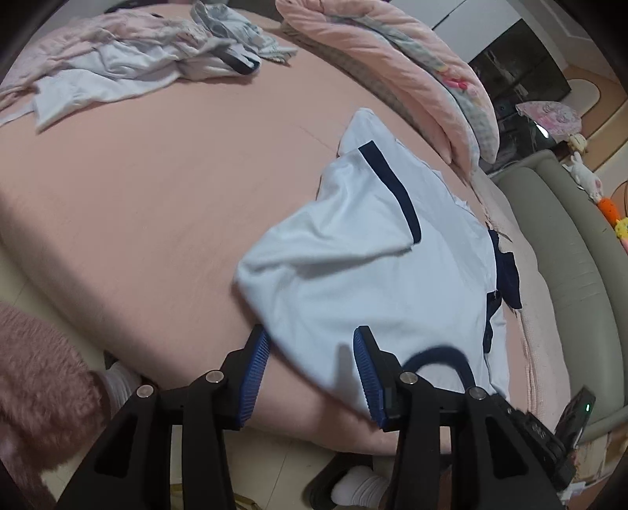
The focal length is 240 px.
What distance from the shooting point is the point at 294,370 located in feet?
0.398

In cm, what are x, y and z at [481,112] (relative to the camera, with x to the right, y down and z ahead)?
(58.0, -52.6, 54.2)

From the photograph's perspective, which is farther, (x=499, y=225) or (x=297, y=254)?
(x=499, y=225)

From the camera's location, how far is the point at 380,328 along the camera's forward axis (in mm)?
152

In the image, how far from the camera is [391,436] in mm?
129

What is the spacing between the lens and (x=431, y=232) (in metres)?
0.238

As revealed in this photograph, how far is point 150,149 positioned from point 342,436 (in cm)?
23.2

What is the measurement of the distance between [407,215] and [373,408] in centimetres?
18.2

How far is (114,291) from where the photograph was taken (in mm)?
90

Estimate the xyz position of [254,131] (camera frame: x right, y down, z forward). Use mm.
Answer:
(-53, -127, 198)

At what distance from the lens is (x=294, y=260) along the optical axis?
13.5 cm

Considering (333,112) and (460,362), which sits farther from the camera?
(333,112)

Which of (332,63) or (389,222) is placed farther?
(332,63)

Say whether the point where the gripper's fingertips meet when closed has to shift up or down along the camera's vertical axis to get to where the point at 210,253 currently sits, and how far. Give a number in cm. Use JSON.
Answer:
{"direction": "up", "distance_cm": 4.2}

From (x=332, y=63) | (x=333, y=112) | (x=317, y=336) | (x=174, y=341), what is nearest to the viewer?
(x=174, y=341)

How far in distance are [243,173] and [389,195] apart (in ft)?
0.424

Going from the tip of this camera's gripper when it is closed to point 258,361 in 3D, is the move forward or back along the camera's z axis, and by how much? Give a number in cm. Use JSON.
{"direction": "back", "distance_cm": 3.9}

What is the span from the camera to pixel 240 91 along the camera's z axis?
22.4 centimetres

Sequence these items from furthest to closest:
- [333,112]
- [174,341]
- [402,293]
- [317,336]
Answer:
[333,112] > [402,293] > [317,336] > [174,341]

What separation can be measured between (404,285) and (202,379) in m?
0.158

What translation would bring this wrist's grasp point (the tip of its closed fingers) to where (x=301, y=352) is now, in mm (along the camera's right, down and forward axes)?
(-5, 10, -10)

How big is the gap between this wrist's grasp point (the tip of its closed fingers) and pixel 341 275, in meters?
0.042

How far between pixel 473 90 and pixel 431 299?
32.59 inches

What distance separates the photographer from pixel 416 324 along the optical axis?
0.168 meters

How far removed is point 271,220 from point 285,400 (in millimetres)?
112

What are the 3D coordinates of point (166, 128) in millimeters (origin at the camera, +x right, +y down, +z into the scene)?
(-117, -112, 147)

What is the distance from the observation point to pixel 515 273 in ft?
1.375
